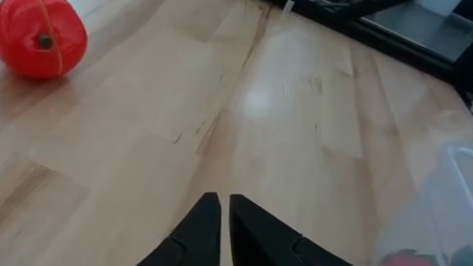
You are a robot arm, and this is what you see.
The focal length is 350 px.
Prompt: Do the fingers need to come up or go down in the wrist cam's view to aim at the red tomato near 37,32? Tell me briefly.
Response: Up in the wrist-cam view.

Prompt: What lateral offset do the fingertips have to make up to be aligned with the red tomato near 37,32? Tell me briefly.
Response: For the red tomato near 37,32: 0.108m left.

